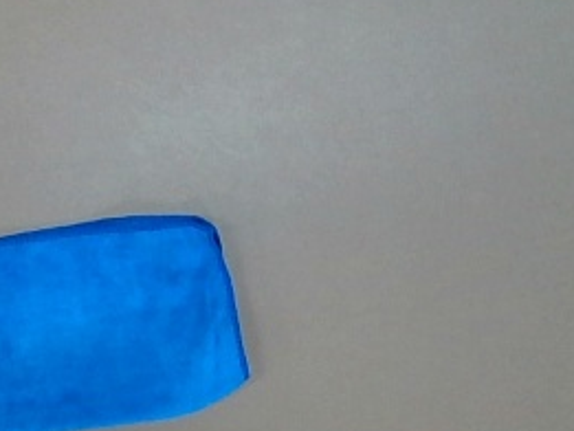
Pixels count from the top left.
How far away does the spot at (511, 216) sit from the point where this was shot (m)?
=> approximately 0.676 meters
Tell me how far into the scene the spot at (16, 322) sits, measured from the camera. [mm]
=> approximately 590 millimeters
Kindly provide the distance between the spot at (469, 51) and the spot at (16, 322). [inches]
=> approximately 15.5 inches
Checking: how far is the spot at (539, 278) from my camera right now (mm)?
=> approximately 678 millimeters
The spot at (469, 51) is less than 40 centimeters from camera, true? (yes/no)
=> no
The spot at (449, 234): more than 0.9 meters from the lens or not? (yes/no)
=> no
